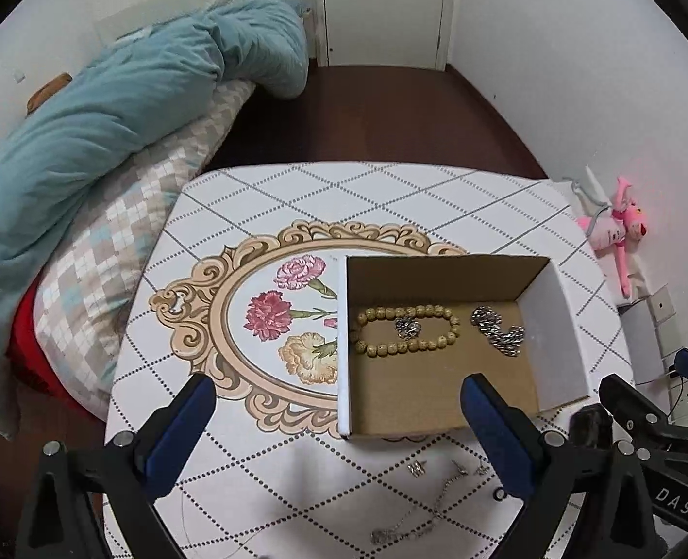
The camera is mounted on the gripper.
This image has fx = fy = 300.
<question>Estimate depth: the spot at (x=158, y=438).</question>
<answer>It's roughly 6.4 centimeters from the lens.</answer>
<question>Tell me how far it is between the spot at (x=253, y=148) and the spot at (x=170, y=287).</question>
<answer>It's about 106.3 centimeters.</answer>
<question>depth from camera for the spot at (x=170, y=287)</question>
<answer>Maybe 27.6 centimeters.</answer>
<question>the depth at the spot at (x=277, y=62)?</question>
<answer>Looks like 65.8 centimeters.</answer>
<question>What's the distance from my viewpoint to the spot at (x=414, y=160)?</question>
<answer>Its depth is about 108.7 centimeters.</answer>
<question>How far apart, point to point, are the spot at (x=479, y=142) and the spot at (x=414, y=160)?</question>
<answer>I get 40.6 centimeters.</answer>
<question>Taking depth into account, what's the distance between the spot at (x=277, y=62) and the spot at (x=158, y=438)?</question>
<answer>Close to 89.4 centimeters.</answer>
